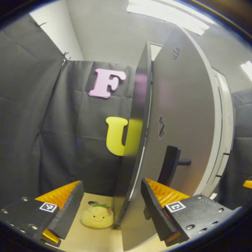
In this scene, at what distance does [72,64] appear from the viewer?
3.227ft

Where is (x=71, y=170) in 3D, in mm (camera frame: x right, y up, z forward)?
(-480, -453, 840)

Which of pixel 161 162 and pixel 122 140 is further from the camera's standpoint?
pixel 122 140

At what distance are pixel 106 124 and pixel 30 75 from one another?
0.834 metres

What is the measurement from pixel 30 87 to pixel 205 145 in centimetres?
103.5

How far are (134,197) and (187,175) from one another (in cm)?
28.1

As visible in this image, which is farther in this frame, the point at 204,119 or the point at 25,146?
the point at 25,146

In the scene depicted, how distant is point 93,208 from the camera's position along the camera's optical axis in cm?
48.5

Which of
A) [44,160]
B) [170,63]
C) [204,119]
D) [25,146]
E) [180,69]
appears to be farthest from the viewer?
[44,160]

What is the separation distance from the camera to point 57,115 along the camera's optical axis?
851 millimetres

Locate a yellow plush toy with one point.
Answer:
(97, 217)

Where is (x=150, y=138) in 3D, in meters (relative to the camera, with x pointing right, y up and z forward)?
(0.082, -0.044, 0.355)

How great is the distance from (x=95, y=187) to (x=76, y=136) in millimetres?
591

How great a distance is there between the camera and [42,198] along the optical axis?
6.2cm

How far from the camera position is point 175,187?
168 millimetres

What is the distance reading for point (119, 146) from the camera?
949 millimetres

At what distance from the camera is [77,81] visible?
0.958 metres

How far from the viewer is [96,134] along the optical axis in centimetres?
93.5
